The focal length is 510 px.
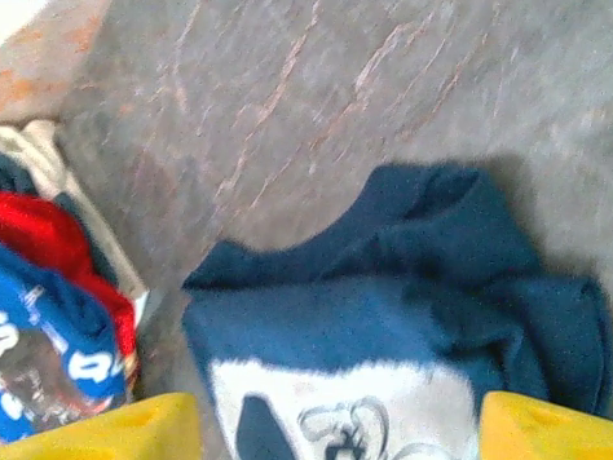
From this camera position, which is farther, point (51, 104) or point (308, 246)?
point (51, 104)

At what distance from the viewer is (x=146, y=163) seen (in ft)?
1.195

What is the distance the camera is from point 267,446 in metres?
0.279

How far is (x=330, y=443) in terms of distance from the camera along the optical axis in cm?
24.0

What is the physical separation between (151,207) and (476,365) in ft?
0.903

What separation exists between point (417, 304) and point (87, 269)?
313 mm

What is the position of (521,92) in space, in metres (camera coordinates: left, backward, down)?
(-0.074, -0.169, -0.048)

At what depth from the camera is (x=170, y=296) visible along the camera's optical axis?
1.329 ft

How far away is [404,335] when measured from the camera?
0.186m

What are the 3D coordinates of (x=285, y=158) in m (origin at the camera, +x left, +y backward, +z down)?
(0.011, -0.263, -0.037)

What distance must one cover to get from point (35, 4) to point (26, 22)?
0.018 metres

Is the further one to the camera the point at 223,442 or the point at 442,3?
the point at 223,442

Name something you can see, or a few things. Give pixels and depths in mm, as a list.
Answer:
- navy t-shirt [397, 348]: 195 mm

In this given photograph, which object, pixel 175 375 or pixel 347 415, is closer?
pixel 347 415

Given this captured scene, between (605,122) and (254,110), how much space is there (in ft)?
0.558

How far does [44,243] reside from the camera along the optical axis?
39.0cm

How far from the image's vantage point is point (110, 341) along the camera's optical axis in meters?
0.359

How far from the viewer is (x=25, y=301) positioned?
366 millimetres
